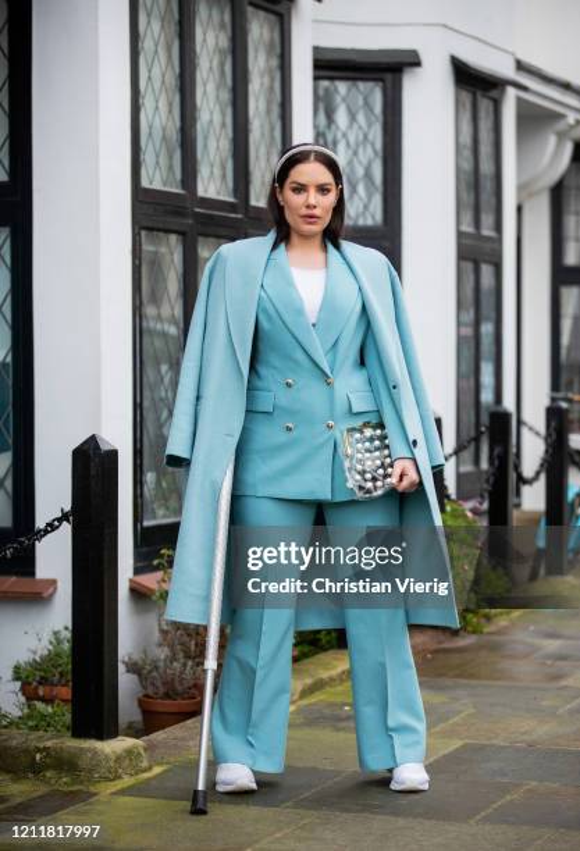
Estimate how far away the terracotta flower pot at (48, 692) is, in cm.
718.4
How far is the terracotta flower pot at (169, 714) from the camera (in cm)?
725.8
